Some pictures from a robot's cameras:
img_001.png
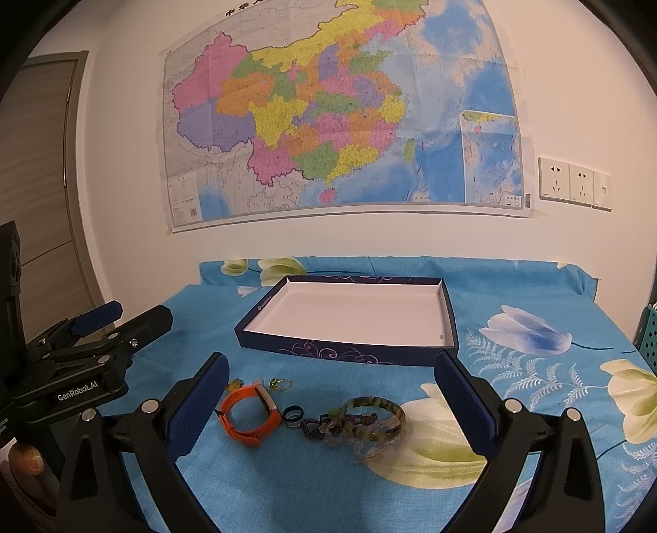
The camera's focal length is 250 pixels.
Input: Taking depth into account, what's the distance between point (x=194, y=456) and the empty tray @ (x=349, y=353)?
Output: About 213 mm
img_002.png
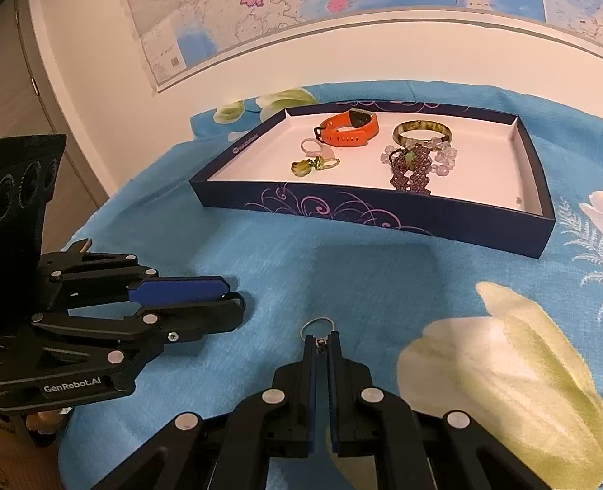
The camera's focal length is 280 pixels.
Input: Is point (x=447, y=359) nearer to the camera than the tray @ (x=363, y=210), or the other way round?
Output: Point (x=447, y=359)
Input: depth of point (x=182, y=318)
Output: About 121 mm
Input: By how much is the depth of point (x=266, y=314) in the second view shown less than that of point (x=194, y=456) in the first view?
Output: 25 mm
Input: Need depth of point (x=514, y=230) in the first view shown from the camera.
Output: About 408 mm
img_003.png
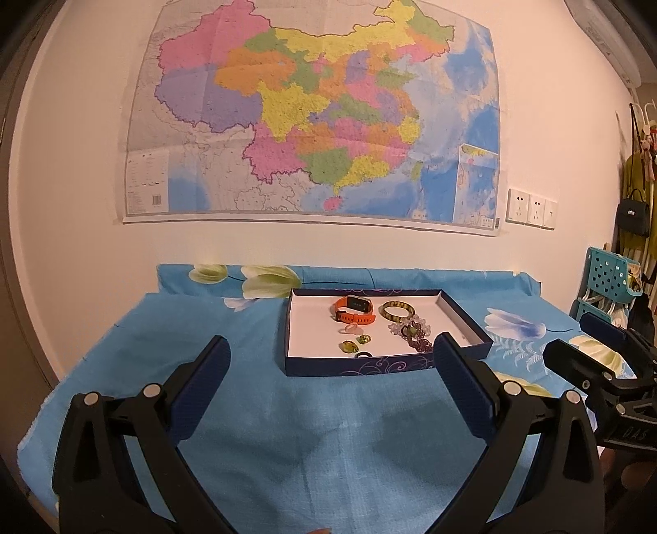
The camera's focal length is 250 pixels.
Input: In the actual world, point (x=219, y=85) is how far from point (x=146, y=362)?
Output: About 517 mm
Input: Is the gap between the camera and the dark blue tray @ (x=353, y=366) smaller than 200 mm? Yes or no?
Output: No
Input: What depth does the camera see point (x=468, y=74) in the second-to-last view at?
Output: About 265 mm
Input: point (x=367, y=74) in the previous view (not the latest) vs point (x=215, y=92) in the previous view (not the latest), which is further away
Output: Point (x=215, y=92) in the previous view (not the latest)
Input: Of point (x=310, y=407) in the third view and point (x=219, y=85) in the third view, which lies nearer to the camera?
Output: Point (x=310, y=407) in the third view
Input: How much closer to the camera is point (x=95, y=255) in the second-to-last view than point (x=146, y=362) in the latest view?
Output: 100 mm
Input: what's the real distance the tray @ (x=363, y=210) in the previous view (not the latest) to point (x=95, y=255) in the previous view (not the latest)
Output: About 181 mm
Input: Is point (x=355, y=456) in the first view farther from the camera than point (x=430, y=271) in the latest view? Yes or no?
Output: No
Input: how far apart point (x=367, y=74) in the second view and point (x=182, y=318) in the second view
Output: About 391 mm
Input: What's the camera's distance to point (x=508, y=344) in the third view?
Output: About 340 mm
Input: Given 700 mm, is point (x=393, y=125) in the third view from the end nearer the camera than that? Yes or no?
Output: Yes
